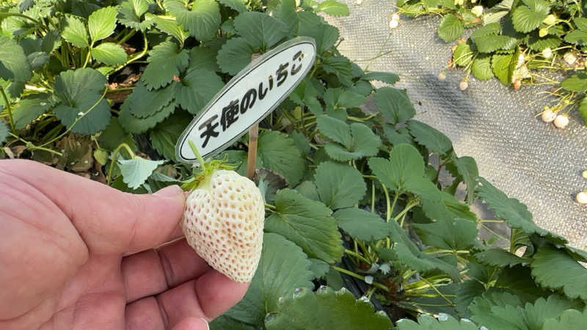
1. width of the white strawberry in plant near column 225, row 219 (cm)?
4 cm.
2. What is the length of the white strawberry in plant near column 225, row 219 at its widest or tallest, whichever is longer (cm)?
7 cm.
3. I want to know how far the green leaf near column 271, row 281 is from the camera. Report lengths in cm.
34 cm.
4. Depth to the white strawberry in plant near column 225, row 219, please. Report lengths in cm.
27 cm.
